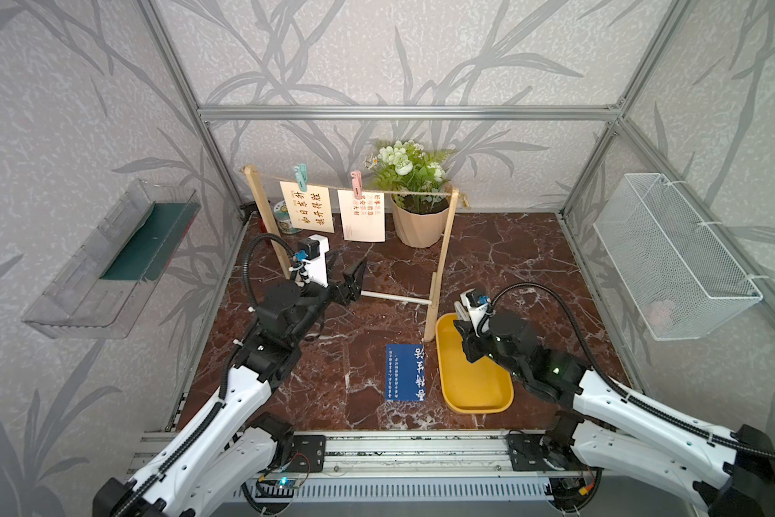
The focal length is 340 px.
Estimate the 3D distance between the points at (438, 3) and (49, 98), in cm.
77.9
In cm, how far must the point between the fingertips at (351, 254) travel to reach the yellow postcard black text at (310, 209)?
13.7
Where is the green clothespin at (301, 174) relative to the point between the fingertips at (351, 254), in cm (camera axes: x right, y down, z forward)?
-9.0, -15.4, -5.2
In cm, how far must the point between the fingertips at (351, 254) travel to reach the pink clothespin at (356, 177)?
16.3
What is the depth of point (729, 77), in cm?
68.2
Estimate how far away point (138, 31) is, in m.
0.761
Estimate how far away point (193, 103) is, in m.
0.924
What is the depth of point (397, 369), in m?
0.868
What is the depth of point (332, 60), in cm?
87.3
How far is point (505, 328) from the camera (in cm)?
57.8
